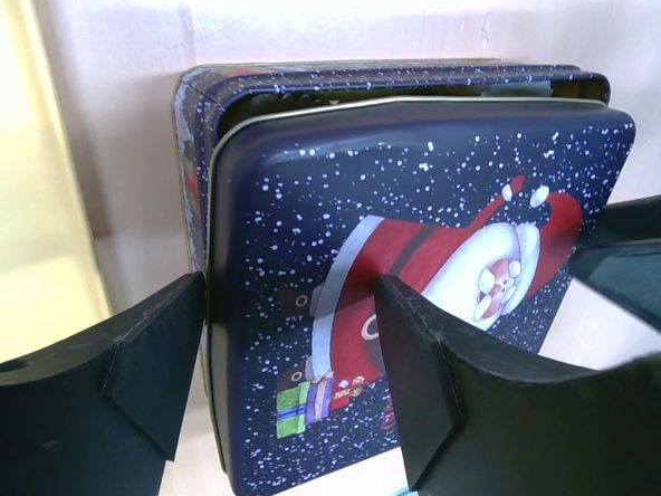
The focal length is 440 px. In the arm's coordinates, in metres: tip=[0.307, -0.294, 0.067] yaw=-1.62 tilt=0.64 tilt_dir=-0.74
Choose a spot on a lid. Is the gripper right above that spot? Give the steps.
Lid: at (415, 261)
Spot straight below the gripper: (289, 281)
Error right in the image: about 0.043 m
Error up in the image: about 0.004 m
Image right, in the arm's axes = (cos(yaw), sin(yaw)) = (cos(-1.62), sin(-1.62)) = (-0.049, -0.999)
Image up, in the arm's axes = (-sin(yaw), cos(yaw)) = (0.999, -0.049)
Move = error right * image right + error up * image up = 0.043 * (-0.049, -0.999) + 0.004 * (0.999, -0.049) = (0.002, -0.043) m
Goal = tip + move = (0.307, -0.294) + (0.002, -0.043) = (0.309, -0.337) m
Length of the move = sqrt(0.002^2 + (-0.043)^2) = 0.043 m
Lined up (within 0.02 m)? 0.043 >= 0.02, so no
